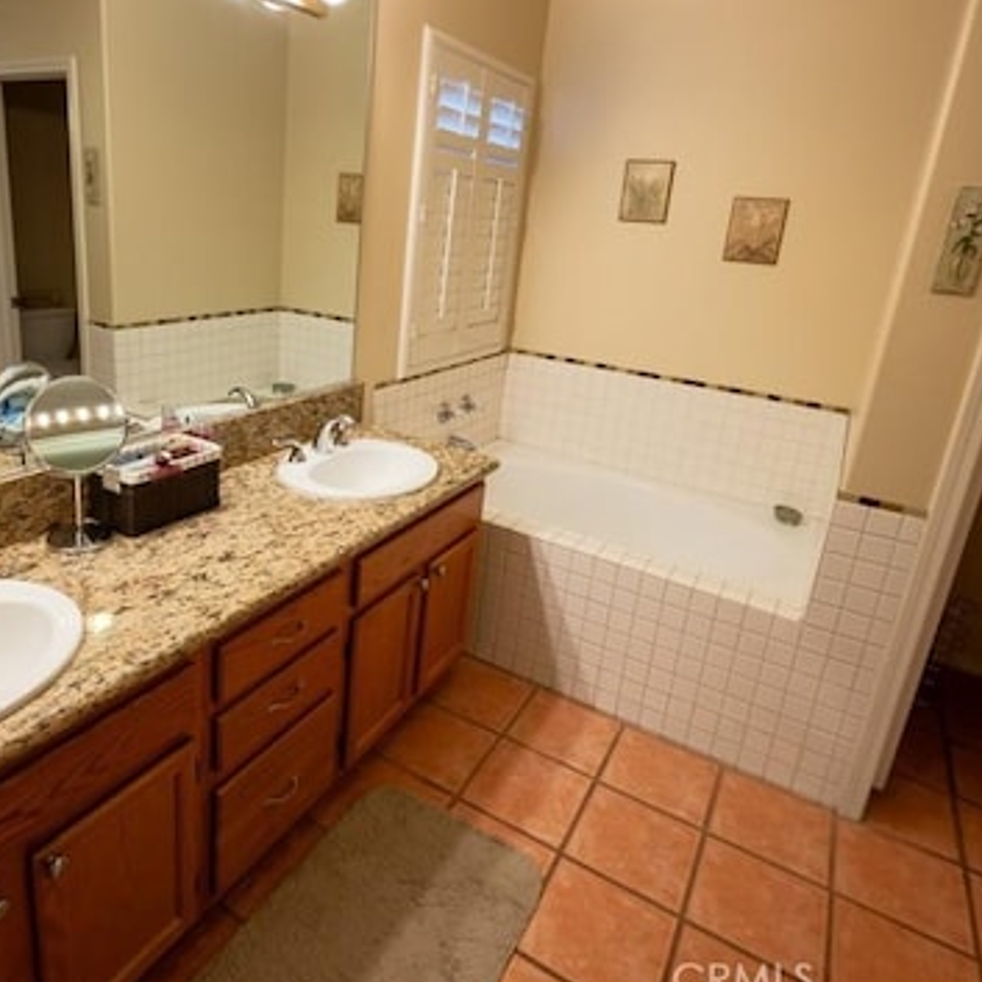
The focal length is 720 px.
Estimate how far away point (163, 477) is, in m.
1.53
